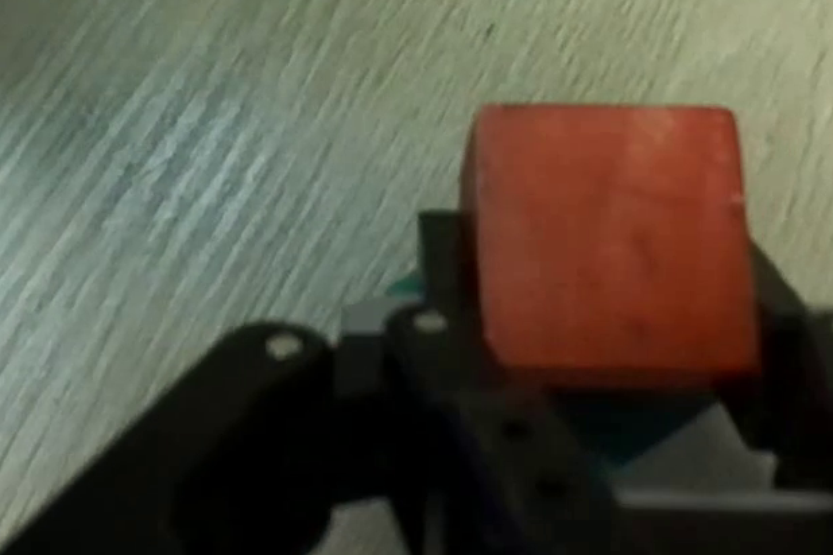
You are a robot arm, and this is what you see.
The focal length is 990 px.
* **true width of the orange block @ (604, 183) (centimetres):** 3.9
